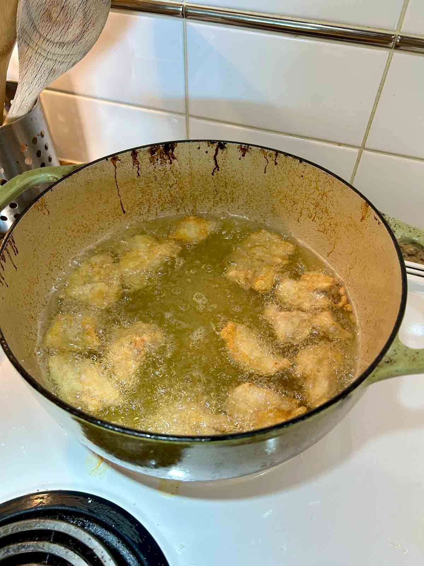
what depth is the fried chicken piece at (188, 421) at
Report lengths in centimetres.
about 47.3 centimeters
